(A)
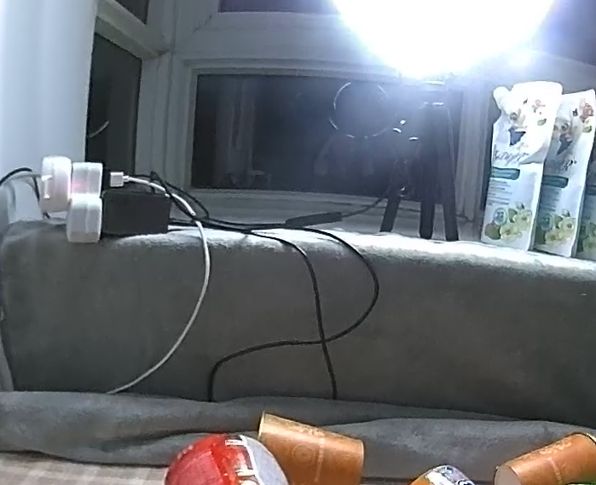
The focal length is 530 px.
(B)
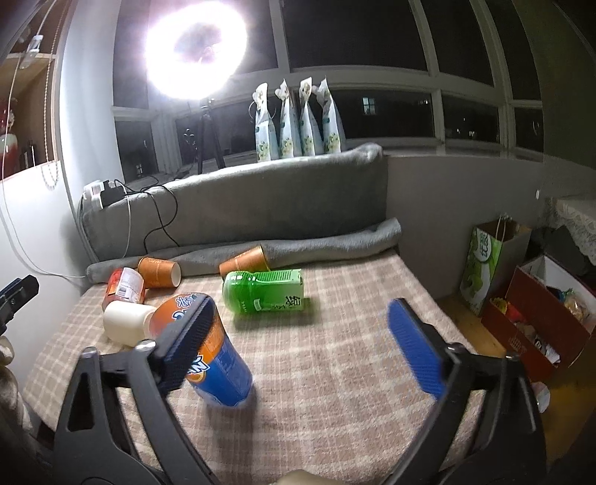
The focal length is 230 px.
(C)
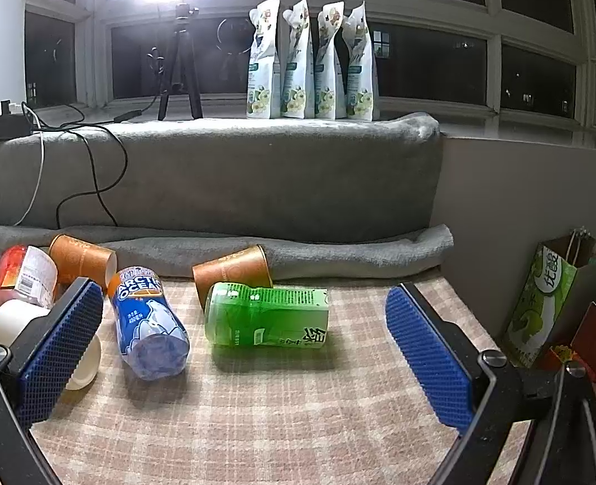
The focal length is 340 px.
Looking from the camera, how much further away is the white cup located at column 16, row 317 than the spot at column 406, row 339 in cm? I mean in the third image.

The depth of the white cup located at column 16, row 317 minus the depth of the spot at column 406, row 339 comes out to 12.8 cm.

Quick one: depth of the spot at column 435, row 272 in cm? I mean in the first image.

The camera sees the spot at column 435, row 272 at a depth of 45.9 cm.

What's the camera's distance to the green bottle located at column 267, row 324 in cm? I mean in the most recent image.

The z-distance from the camera to the green bottle located at column 267, row 324 is 32.6 cm.

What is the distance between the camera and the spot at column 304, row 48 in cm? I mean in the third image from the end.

The distance from the camera to the spot at column 304, row 48 is 120.1 cm.

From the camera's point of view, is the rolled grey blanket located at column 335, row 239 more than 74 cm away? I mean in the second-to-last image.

no

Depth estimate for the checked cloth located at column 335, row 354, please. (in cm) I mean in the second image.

The z-distance from the camera to the checked cloth located at column 335, row 354 is 25.3 cm.

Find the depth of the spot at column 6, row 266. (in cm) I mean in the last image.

Relative to the camera, the spot at column 6, row 266 sits at a depth of 29.1 cm.

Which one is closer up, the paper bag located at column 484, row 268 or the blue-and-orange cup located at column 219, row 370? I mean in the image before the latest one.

Of the blue-and-orange cup located at column 219, row 370 and the paper bag located at column 484, row 268, the one nearer the lens is the blue-and-orange cup.

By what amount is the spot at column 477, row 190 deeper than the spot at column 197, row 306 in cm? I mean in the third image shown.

Along the optical axis, the spot at column 477, row 190 is offset behind the spot at column 197, row 306 by 10.1 cm.

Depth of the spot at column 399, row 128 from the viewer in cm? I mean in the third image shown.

As far as I can tell, the spot at column 399, row 128 is 46.5 cm from the camera.

